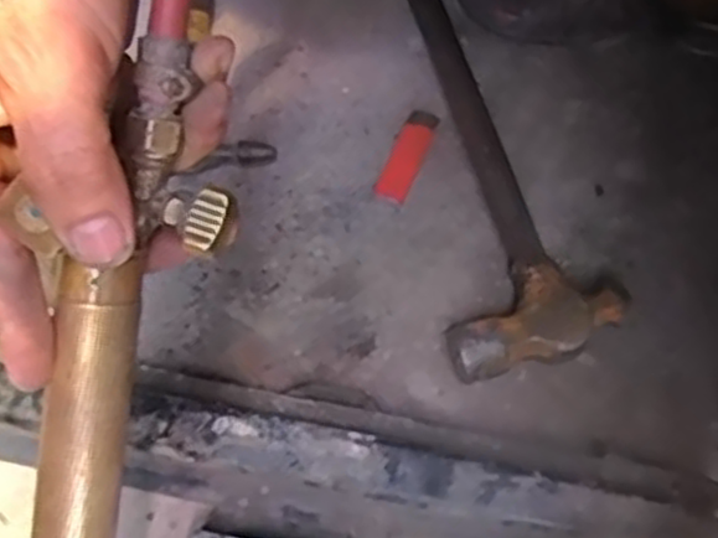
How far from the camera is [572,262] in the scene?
58.0 centimetres

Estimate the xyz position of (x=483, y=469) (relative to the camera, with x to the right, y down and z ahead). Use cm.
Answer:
(6.9, 11.0, 46.3)

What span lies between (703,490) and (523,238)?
200mm

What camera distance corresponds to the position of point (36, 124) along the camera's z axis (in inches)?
9.65

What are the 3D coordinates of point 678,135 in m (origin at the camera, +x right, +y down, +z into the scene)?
(0.244, -0.102, 0.614)

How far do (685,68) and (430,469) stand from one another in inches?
15.07

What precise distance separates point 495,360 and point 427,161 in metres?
0.175

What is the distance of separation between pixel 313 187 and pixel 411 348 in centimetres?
14.8

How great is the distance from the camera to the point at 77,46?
24.6cm

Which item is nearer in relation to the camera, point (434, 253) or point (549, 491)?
point (549, 491)

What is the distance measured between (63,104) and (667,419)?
1.383 feet

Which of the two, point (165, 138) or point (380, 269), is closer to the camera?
point (165, 138)

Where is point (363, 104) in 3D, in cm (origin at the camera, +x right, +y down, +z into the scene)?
(0.5, -12.8, 66.2)

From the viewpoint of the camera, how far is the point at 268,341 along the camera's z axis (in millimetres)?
591

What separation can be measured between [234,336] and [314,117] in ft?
0.598

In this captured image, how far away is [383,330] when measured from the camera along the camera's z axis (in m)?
0.581

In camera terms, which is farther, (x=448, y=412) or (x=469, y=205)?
(x=469, y=205)

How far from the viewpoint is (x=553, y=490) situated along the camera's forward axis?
454 millimetres

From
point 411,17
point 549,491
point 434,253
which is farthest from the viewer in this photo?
point 411,17

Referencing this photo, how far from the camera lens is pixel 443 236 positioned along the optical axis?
60.5cm

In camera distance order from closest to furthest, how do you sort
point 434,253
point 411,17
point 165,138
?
1. point 165,138
2. point 434,253
3. point 411,17

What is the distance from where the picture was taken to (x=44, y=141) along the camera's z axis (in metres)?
0.245

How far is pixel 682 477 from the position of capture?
0.475m
